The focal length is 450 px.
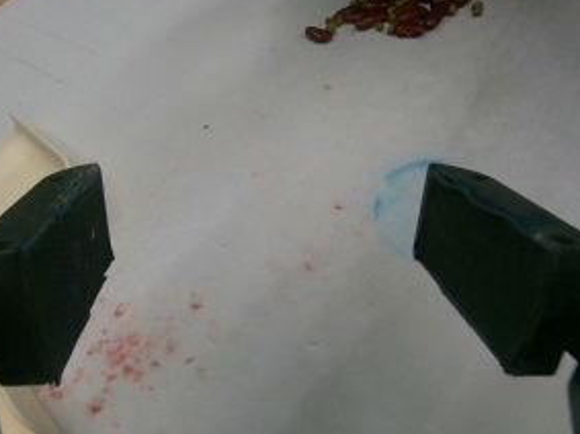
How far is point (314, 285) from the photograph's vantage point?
6.56 inches

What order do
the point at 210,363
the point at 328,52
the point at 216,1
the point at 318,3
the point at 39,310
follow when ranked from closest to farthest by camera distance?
the point at 39,310 < the point at 210,363 < the point at 328,52 < the point at 318,3 < the point at 216,1

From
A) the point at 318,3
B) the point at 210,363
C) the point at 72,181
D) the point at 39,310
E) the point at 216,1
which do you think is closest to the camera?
the point at 39,310

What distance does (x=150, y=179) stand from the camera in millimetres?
210

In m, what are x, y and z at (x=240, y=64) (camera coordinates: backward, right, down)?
(-0.248, -0.028, -0.085)

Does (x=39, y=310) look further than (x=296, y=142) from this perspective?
No

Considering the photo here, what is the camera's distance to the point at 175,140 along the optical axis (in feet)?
0.730

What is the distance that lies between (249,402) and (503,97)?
164mm

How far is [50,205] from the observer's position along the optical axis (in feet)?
0.276

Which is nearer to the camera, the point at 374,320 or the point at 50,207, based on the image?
the point at 50,207

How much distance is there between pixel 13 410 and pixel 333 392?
116 millimetres

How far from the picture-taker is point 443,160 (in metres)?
0.189

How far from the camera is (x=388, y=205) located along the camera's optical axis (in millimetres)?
181

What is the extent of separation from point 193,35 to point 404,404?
0.235 metres

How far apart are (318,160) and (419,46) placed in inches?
3.33

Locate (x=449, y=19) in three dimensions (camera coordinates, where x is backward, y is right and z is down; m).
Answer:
(-0.236, 0.080, -0.100)

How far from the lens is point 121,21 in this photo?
29.9 centimetres

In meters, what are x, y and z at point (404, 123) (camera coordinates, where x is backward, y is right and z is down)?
(-0.203, 0.050, -0.041)

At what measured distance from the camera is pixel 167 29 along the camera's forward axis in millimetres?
282

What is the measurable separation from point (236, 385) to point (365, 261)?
65mm

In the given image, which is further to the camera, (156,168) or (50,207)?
(156,168)

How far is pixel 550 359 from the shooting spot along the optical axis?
3.33 inches

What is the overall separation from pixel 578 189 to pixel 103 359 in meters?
0.186
